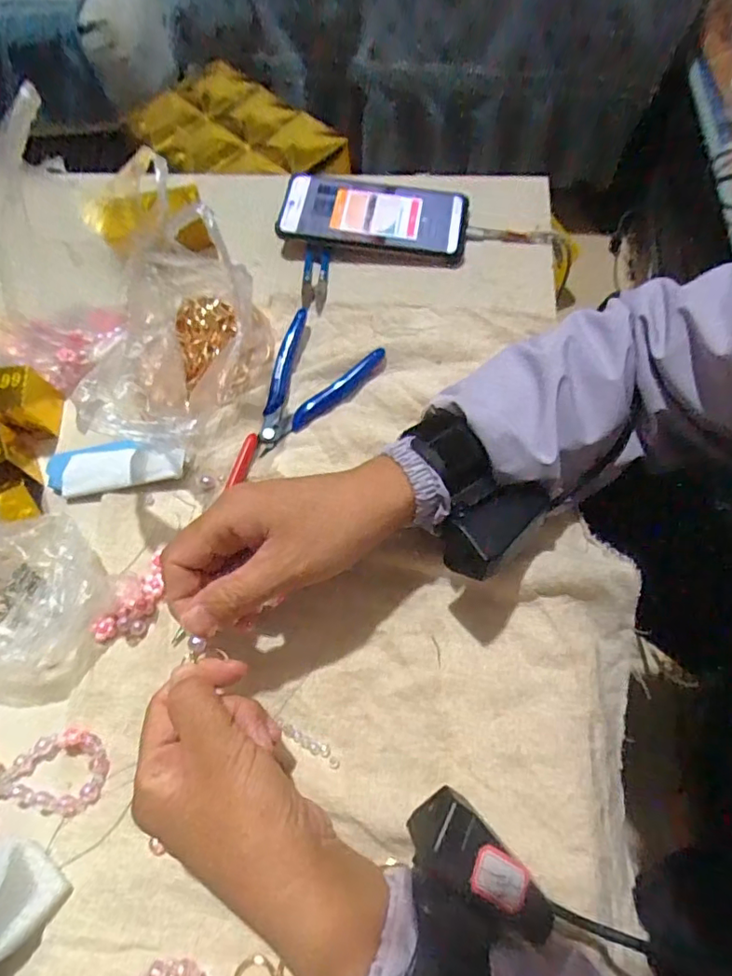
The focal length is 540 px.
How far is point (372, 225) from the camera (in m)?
0.470
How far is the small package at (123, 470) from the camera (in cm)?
38.9
